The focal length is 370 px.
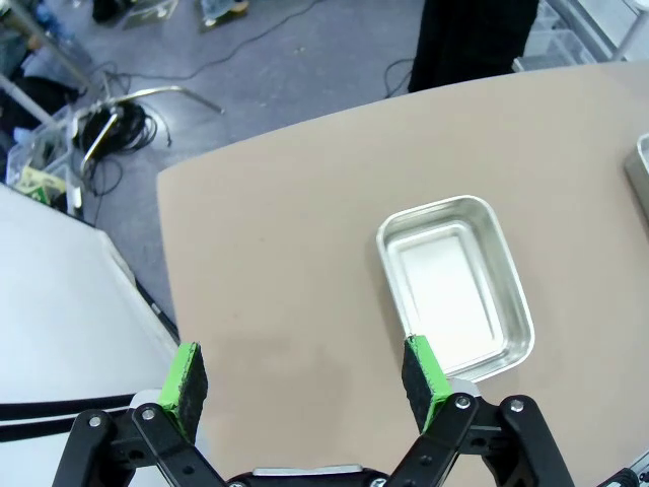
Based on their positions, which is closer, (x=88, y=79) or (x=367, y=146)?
(x=367, y=146)

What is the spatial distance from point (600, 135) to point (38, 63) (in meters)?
2.21

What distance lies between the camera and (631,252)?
1.192 feet

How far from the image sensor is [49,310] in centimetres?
68.0

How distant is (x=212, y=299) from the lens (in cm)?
42.7

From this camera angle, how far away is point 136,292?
3.903 ft

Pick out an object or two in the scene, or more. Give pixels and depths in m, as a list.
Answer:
- grey floor [304, 60]: 1.473 m

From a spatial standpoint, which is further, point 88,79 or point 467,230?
point 88,79

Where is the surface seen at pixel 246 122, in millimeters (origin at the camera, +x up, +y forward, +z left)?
(530, 1430, 284)

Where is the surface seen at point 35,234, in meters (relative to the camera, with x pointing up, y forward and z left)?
(0.046, 0.804, 0.768)

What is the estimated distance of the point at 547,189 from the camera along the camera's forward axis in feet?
1.30

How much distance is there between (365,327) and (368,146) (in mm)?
217

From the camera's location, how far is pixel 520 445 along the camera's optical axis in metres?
0.08

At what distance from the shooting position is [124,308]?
3.390ft

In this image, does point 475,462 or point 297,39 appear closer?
point 475,462

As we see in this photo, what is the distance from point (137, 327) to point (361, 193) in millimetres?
906

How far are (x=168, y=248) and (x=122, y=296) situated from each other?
2.580 feet

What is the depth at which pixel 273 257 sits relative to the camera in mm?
427
